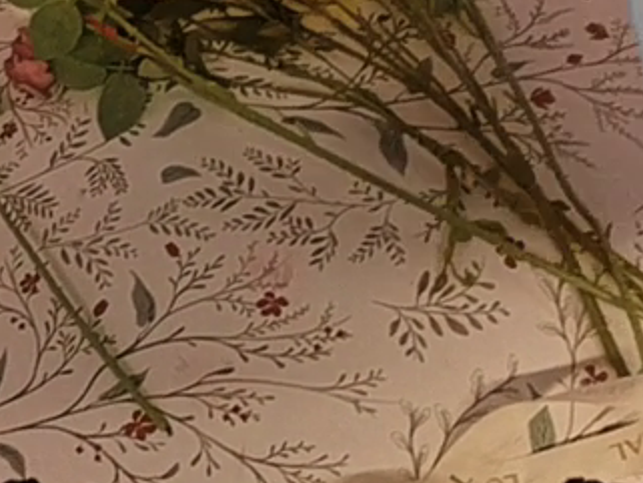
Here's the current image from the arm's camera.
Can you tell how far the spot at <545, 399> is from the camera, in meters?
0.315 m.

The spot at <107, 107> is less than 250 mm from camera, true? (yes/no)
No.

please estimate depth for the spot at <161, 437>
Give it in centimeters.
32.0 cm.

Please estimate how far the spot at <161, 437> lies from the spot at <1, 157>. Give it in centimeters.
21.1 cm.

